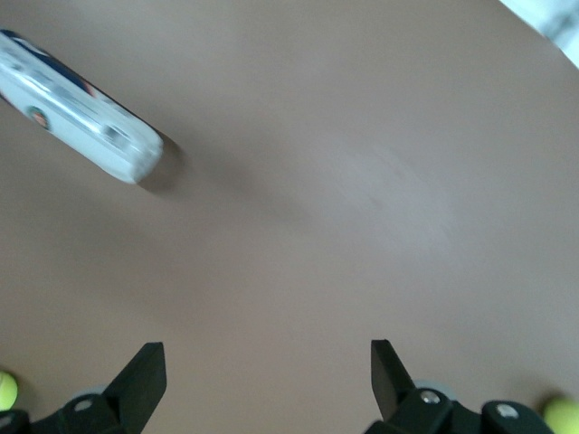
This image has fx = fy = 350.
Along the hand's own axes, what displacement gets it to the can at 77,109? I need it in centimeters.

22.8 centimeters left, 15.5 centimeters up and 24.8 centimeters forward.

